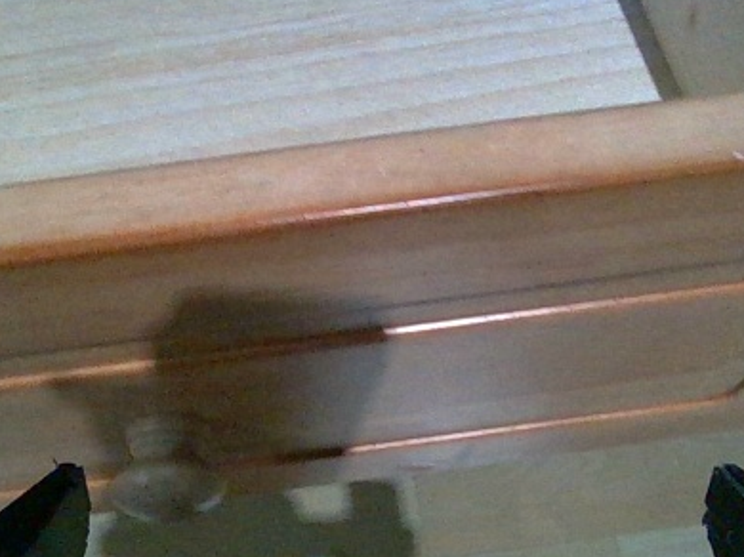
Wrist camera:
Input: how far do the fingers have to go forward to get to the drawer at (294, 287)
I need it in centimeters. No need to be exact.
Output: 3 cm.
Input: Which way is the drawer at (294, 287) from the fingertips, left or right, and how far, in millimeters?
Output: My estimate is 14 mm left.
